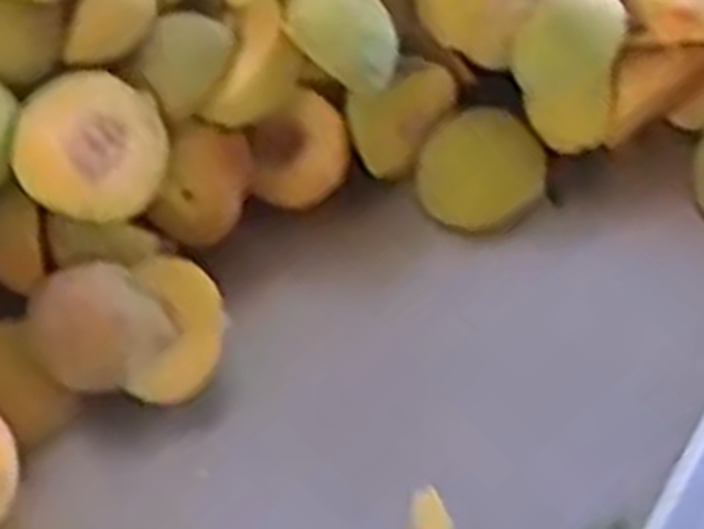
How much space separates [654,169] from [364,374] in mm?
182

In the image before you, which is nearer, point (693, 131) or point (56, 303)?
point (56, 303)

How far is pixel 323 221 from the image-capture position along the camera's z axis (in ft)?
2.091

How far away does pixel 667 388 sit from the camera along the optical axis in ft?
1.793

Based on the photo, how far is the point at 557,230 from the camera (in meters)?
0.599

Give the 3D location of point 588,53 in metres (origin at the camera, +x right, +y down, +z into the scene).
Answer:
(0.107, -0.095, 0.562)

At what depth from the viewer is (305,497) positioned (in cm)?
52.9

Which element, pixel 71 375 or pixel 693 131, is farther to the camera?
pixel 693 131

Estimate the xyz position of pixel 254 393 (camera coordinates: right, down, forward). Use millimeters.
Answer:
(-42, 57, 561)

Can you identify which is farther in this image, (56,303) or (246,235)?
(246,235)

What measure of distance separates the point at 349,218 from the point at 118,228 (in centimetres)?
12.5

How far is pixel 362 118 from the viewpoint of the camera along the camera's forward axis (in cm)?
58.6

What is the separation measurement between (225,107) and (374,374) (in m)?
0.137

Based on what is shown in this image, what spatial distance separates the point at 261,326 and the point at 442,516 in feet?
0.427

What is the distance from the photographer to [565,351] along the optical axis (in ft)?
1.828

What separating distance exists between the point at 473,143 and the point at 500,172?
1.9cm

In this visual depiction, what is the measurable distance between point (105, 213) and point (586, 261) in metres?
0.219

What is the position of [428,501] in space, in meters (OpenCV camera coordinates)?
(0.032, 0.099, 0.524)

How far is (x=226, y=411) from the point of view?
1.836ft

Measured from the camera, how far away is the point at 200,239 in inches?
22.98

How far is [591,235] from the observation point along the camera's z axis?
1.950 ft
